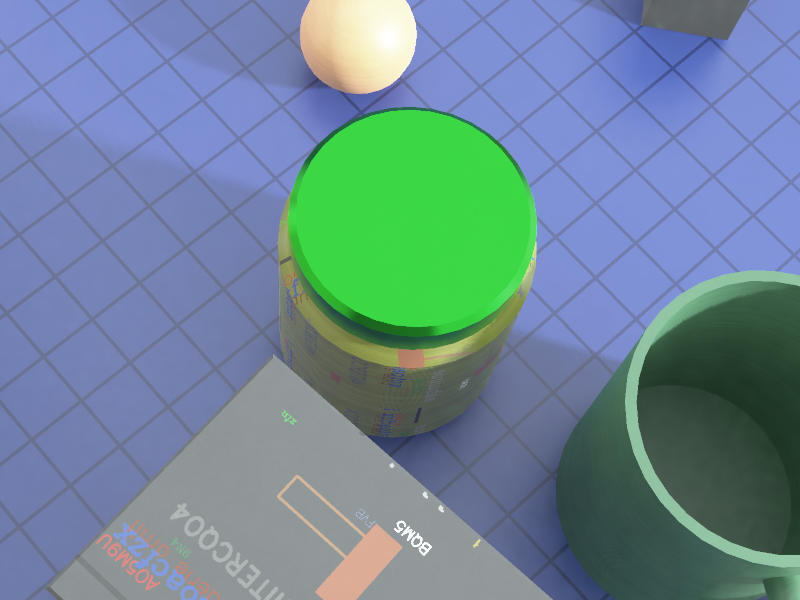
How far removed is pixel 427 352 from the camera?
0.39 meters

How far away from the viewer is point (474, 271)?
14.78 inches

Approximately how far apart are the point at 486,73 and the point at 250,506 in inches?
10.44

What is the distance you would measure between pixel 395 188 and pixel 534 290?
0.12 metres

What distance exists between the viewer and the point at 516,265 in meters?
0.38

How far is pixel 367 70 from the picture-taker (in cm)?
47.6

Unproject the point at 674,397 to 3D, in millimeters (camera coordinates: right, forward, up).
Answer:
(90, 470, -32)

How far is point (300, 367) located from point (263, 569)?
0.527ft

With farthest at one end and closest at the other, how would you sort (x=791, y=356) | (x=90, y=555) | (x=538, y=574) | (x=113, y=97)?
(x=113, y=97)
(x=538, y=574)
(x=791, y=356)
(x=90, y=555)

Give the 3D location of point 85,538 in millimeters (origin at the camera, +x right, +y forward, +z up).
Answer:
(-98, 445, -74)

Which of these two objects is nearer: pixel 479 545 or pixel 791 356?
pixel 479 545

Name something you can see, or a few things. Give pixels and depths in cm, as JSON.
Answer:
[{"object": "ball", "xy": [358, 42], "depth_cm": 47.0}]

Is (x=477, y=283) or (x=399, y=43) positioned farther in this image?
(x=399, y=43)

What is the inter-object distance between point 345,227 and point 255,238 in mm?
111

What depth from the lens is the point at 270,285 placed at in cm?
47.7

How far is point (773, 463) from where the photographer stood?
46.5cm

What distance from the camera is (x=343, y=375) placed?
1.335 ft

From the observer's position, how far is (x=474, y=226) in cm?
38.0
